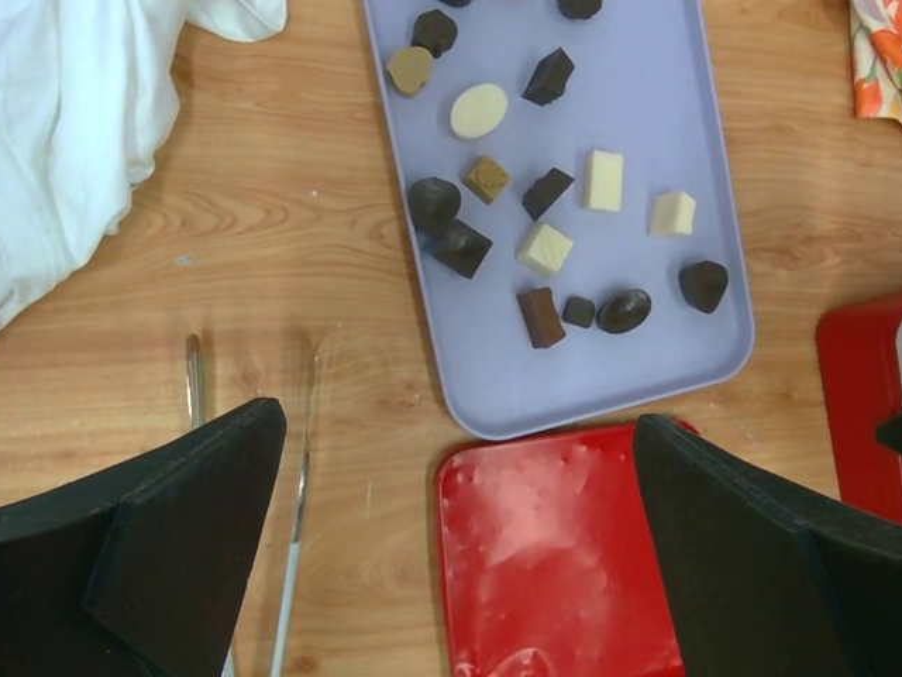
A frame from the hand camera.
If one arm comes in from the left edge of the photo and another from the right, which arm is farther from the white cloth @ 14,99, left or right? Right
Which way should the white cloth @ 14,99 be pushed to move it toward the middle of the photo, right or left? Right
